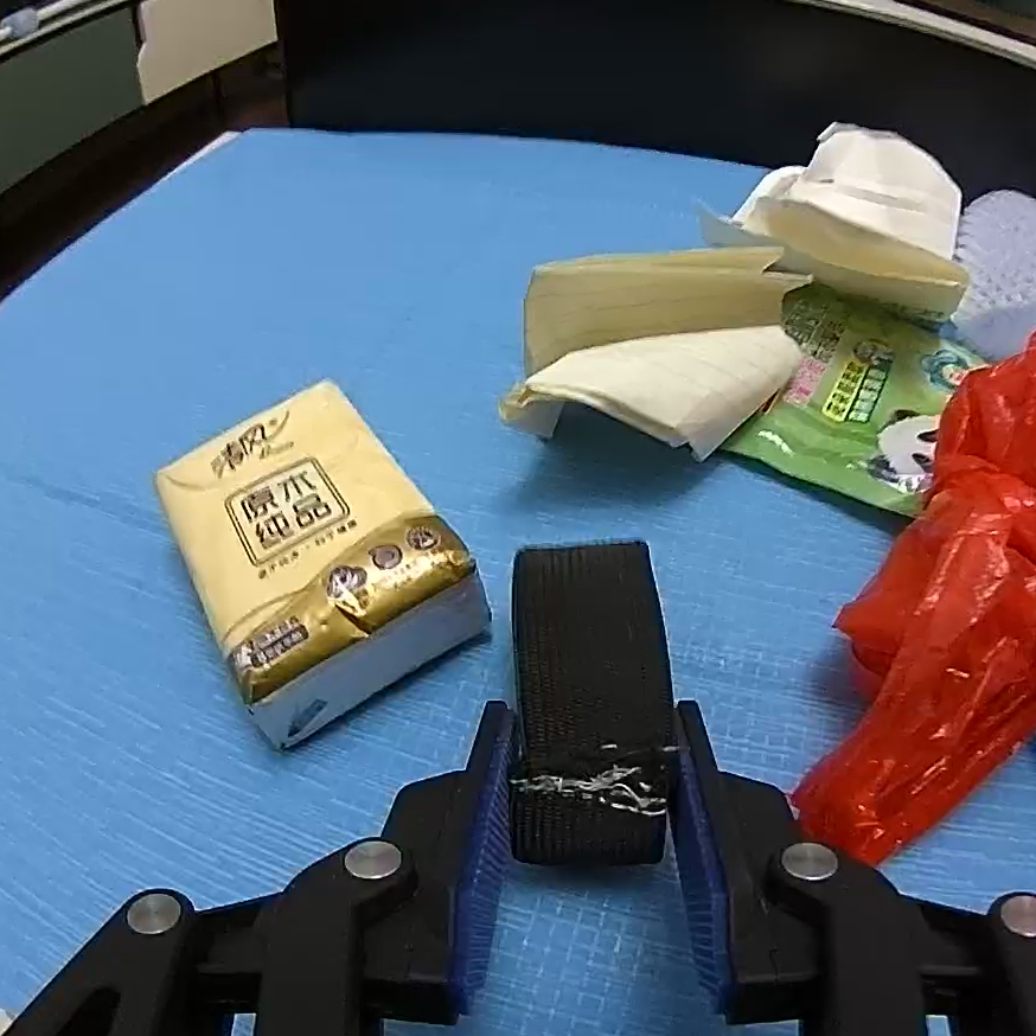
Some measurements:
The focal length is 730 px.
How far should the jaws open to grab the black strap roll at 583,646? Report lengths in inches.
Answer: 1.0 inches
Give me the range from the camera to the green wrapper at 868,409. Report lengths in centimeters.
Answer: 19.7 centimeters
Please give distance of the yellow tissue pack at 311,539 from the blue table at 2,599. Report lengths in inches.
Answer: 4.3 inches
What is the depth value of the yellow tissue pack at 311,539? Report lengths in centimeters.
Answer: 13.6 centimeters
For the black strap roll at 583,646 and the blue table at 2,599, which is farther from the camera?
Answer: the blue table
